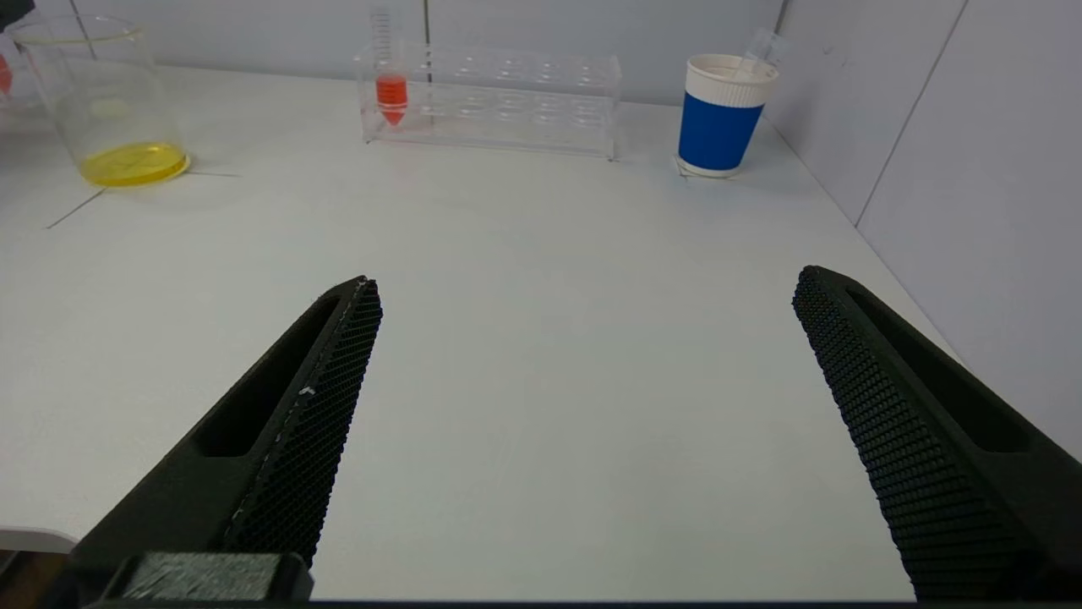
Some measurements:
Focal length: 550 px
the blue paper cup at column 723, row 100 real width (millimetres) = 63
